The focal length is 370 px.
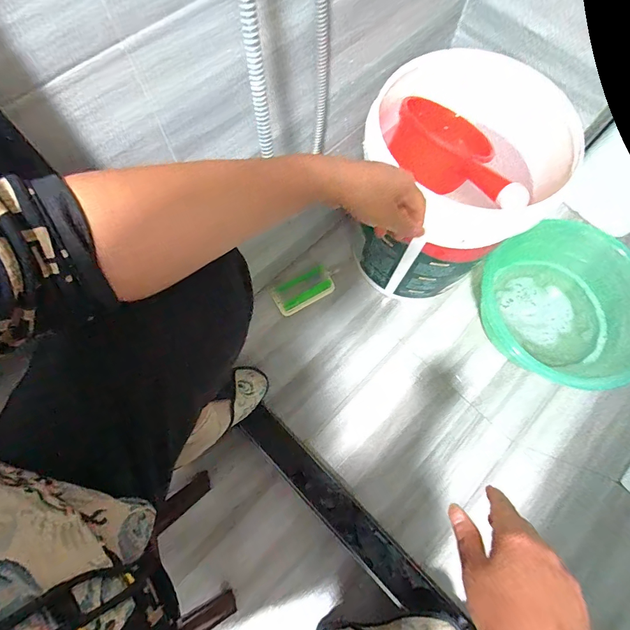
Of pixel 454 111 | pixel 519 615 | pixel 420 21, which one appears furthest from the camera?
pixel 454 111

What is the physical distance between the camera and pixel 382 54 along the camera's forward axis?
1.790ft

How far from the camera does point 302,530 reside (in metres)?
0.672

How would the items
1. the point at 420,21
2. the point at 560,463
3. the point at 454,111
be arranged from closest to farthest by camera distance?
the point at 420,21 → the point at 454,111 → the point at 560,463

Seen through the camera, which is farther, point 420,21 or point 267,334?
point 267,334

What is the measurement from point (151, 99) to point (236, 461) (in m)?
0.598

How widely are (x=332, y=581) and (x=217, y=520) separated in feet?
0.743

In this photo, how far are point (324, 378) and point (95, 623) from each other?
592mm

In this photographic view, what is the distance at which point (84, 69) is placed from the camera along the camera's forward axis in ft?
0.936

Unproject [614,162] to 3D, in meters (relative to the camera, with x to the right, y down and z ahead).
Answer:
(0.605, -0.308, 0.747)

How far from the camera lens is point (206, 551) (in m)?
0.656

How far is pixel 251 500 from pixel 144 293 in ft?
1.764

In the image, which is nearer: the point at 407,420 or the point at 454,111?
the point at 454,111

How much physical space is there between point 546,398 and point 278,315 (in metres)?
0.556

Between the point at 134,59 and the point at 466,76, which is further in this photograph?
the point at 466,76

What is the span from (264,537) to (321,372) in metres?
0.319

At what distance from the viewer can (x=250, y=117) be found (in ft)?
1.436

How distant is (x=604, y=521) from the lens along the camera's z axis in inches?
25.28

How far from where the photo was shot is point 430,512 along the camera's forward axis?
67.3 centimetres

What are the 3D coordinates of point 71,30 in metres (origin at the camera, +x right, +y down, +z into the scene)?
(-0.173, -0.202, 0.263)

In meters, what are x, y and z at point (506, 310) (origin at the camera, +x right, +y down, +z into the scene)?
(0.399, -0.009, 0.770)

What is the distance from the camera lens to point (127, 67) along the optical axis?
1.005 feet

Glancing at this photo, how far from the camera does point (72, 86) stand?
0.943ft
